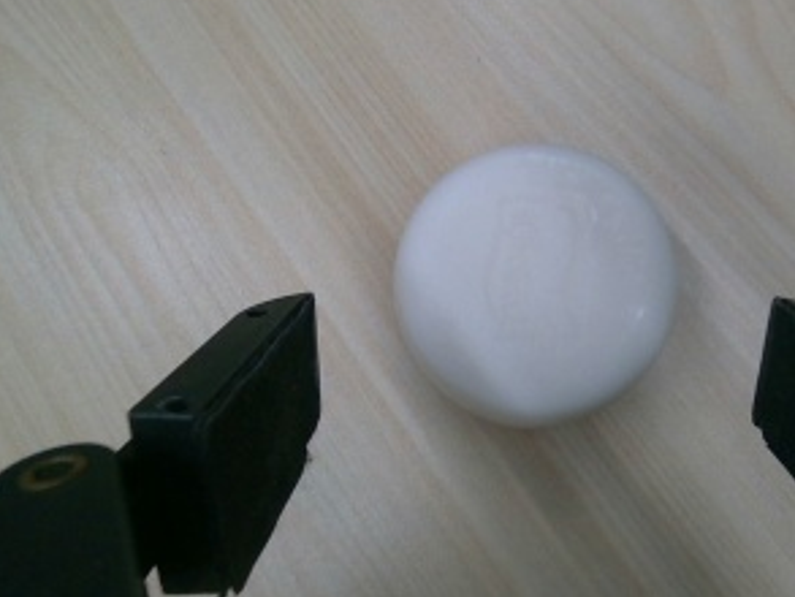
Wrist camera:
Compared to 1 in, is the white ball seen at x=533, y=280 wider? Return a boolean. true
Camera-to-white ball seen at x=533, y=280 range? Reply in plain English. Its depth is about 5.1 in.
